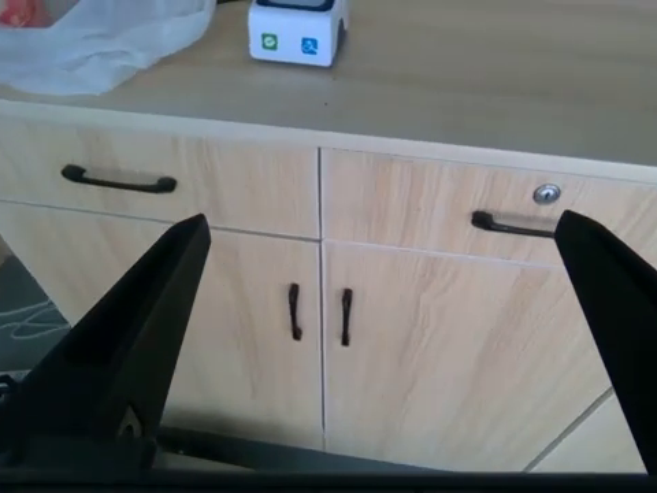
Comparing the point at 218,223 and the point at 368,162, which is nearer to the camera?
the point at 368,162

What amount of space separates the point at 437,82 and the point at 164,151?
29.6 cm

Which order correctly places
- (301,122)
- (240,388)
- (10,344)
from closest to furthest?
(301,122)
(240,388)
(10,344)

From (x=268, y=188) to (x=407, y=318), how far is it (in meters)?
0.294

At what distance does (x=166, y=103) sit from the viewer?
0.450m

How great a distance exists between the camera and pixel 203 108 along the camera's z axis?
17.51 inches

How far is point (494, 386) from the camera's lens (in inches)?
30.45

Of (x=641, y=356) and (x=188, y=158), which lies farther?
(x=188, y=158)

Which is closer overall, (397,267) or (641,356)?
(641,356)

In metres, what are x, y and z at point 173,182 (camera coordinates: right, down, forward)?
(-0.170, -0.070, 0.503)

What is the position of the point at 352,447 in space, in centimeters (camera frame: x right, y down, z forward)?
(6.5, 53.0, 117.2)

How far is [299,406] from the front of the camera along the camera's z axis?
1001mm

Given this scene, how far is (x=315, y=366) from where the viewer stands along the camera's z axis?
0.826 meters

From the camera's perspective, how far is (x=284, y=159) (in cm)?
45.2

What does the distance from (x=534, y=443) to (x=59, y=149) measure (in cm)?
101.7

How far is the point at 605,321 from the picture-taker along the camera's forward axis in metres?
0.099

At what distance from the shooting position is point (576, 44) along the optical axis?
53.1 cm

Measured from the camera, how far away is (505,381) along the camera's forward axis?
0.753 m

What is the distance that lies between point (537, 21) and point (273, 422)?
100.9 centimetres

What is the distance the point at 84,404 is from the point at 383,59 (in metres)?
0.502

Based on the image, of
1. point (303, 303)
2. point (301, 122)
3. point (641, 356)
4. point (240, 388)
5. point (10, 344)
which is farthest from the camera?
point (10, 344)

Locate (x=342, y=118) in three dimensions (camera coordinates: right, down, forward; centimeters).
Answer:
(1.5, -12.4, 43.3)

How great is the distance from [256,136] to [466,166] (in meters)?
0.203
